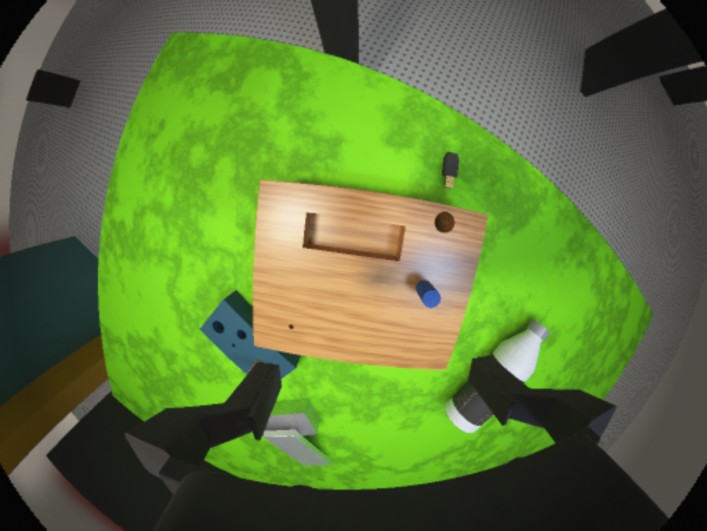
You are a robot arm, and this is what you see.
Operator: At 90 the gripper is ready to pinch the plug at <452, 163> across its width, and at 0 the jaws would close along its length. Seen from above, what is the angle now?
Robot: 83 degrees
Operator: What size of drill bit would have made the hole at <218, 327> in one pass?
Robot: 1.6 centimetres
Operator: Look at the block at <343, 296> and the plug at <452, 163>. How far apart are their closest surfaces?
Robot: 2.1 centimetres
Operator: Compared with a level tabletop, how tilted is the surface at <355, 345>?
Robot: 0 degrees
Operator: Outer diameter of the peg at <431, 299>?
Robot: 1.4 centimetres
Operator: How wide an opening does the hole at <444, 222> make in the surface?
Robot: 1.7 centimetres
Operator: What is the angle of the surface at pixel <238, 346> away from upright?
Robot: 89 degrees
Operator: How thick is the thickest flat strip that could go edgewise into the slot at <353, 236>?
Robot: 2.7 centimetres
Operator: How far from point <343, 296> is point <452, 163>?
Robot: 16.6 centimetres
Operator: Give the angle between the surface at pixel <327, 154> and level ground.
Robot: 0 degrees
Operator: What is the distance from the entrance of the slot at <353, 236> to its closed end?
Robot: 2.1 centimetres
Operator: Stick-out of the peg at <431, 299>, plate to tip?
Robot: 2.4 centimetres
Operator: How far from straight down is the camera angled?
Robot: 14 degrees
